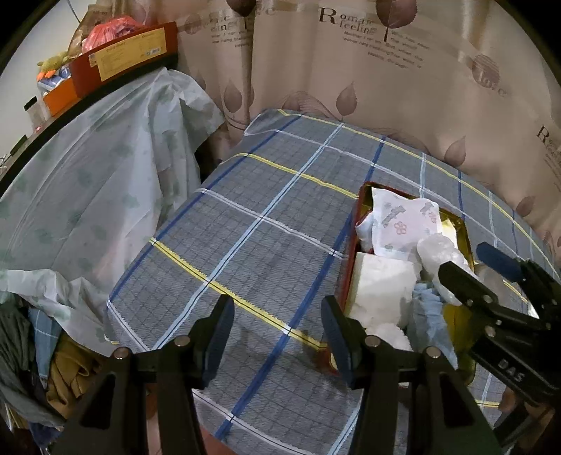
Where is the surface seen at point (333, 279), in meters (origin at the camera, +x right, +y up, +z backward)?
(0.065, -0.044, -0.238)

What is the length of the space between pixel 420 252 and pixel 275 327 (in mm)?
166

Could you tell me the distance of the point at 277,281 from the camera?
0.23 metres

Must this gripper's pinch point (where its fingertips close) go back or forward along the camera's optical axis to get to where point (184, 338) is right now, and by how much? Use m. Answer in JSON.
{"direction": "back", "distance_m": 0.055}

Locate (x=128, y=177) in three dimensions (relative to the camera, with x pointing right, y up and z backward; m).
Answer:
(-0.450, 0.191, -0.520)

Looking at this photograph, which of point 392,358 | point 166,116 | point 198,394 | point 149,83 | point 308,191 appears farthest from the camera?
point 166,116

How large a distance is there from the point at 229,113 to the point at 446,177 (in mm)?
546

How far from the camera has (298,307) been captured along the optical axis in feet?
0.72

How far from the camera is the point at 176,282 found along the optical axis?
0.23 m

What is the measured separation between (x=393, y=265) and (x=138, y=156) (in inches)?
26.58

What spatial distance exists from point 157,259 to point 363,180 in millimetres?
335

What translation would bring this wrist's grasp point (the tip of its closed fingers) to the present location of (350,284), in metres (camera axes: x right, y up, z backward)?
(0.069, -0.006, -0.060)

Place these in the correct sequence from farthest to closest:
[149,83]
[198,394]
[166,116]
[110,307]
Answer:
[166,116], [149,83], [110,307], [198,394]

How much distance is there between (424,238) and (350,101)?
39.2cm

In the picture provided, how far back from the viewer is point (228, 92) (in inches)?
16.50

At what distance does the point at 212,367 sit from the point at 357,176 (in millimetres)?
350

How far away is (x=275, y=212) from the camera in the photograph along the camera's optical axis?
291 mm

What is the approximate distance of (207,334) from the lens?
3.17 inches

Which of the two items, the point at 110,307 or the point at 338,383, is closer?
the point at 338,383

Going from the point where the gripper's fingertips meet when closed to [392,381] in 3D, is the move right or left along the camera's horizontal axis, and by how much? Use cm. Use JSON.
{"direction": "right", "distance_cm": 3.8}

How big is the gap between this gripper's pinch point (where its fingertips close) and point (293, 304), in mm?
97

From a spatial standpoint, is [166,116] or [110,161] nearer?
[110,161]

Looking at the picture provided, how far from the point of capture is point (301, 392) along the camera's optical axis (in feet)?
0.54

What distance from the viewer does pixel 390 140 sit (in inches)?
16.19

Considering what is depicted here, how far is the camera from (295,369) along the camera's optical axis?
0.18 metres

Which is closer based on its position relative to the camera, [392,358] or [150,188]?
[392,358]

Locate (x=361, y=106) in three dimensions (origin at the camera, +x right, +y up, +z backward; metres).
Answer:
(0.196, 0.312, -0.399)
